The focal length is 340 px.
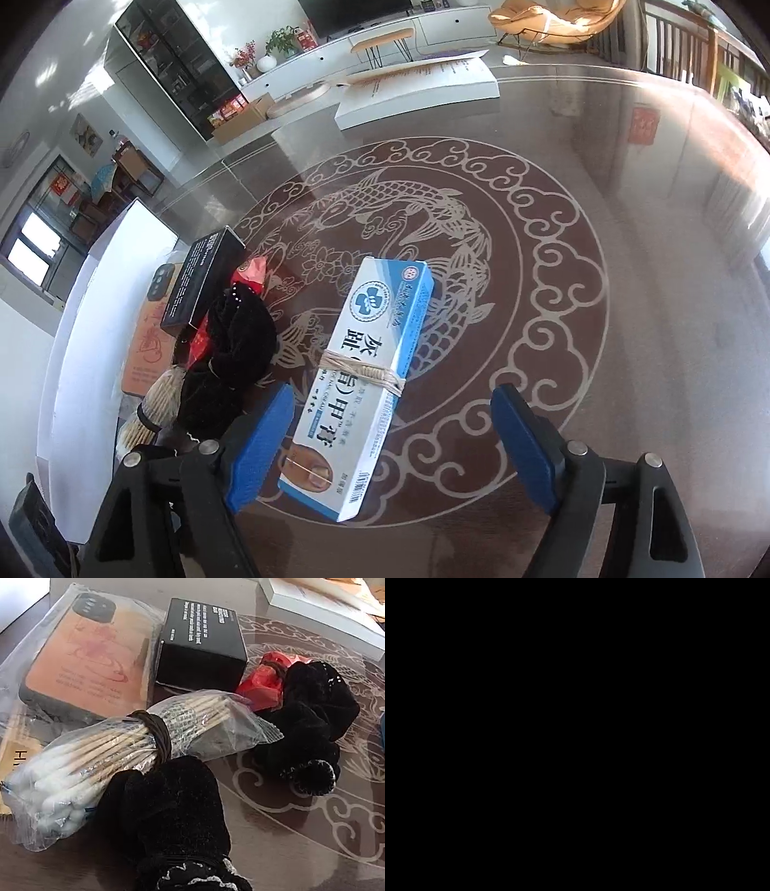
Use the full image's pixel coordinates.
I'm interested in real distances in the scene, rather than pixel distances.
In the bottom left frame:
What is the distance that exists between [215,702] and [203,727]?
0.018m

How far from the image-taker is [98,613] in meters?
0.255

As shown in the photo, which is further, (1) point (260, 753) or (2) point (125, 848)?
(1) point (260, 753)

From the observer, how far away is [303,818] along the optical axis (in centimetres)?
17.7

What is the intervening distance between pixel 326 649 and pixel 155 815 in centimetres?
34.9

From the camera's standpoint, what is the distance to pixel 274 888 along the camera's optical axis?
0.141 m

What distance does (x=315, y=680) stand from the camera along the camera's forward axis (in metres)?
0.215

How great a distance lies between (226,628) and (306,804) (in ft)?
0.478

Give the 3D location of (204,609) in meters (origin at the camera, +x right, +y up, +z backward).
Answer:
(0.011, 0.109, -0.281)

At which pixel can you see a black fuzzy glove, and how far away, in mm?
(183,879), 94 mm

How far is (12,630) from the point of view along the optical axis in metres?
0.273

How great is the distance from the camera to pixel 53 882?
0.399 feet

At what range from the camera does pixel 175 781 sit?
5.06 inches

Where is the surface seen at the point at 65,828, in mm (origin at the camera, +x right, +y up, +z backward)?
(-48, -34, -117)

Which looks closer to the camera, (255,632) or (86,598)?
(86,598)

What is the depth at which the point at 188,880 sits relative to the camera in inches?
3.68

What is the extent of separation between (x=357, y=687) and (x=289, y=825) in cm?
22.5

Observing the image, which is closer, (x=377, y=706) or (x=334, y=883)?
(x=334, y=883)
